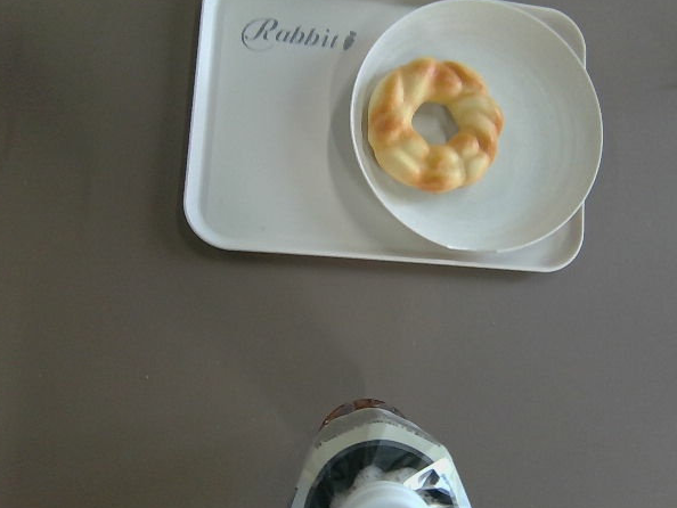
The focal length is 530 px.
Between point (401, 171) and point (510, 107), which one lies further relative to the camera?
point (510, 107)

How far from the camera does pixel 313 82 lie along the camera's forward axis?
0.408 m

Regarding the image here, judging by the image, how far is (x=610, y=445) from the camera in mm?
412

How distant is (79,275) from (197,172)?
10.9cm

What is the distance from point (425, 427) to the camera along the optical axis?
394 millimetres

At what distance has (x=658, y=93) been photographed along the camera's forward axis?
0.450 meters

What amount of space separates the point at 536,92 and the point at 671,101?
0.425 feet

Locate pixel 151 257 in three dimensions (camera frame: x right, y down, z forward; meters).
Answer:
(-0.133, 0.003, 0.380)

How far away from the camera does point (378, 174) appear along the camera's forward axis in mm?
400

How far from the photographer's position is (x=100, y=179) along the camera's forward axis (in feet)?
1.249

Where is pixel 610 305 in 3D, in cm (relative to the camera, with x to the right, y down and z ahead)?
(22.0, 4.2, 42.5)

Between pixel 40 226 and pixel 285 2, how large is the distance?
244 millimetres

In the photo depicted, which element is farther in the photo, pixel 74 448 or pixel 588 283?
pixel 588 283

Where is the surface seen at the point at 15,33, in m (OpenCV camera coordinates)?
(-0.230, -0.157, 0.383)

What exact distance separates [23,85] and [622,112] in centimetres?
46.7

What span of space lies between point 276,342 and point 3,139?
237mm

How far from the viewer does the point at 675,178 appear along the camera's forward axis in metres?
0.444

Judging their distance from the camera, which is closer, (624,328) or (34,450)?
(34,450)

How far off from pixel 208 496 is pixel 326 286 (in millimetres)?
168

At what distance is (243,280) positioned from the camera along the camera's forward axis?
0.387 metres

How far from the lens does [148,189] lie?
38.4 centimetres
